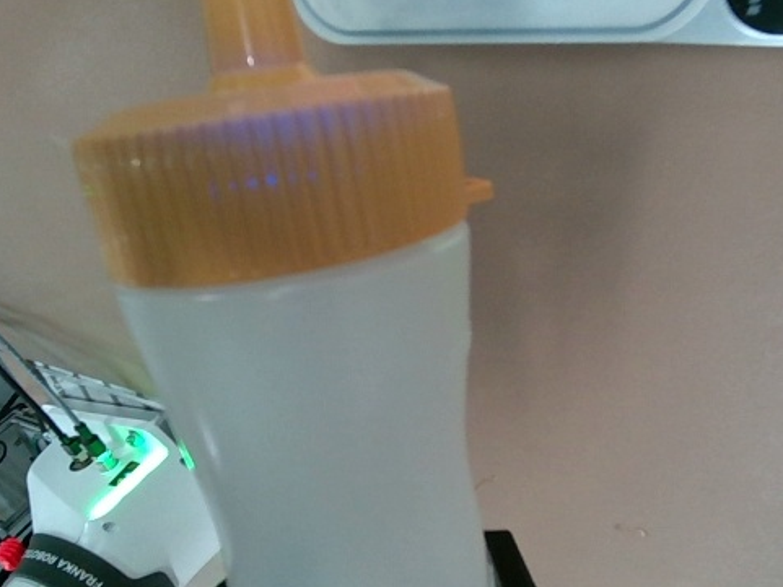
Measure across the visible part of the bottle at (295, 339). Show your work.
Real size: about 4.3 cm
Opposite edges: (156, 383), (467, 286)
Size in the image = sqrt((467 - 156)^2 + (383 - 286)^2) = 326 px
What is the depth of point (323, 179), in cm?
7.0
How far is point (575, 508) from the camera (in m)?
0.412
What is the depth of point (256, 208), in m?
0.068
